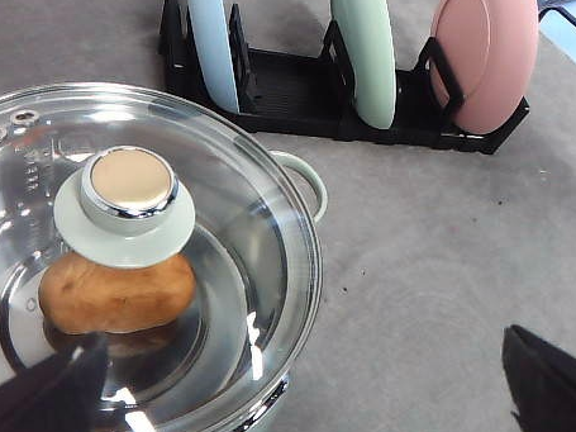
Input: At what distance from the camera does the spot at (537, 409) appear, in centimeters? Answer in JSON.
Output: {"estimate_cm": 10.8}
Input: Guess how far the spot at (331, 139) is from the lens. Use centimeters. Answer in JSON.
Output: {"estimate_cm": 65.0}
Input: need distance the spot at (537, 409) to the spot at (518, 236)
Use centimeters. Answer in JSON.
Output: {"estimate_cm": 58.1}
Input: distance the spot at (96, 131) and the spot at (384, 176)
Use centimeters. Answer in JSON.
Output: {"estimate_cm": 33.9}
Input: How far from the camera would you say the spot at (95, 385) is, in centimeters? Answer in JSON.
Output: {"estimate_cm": 11.6}
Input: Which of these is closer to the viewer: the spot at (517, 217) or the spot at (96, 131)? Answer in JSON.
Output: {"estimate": "spot at (96, 131)"}
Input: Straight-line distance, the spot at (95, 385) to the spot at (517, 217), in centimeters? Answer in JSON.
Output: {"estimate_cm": 63.1}
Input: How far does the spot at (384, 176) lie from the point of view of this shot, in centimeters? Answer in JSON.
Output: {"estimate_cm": 64.1}
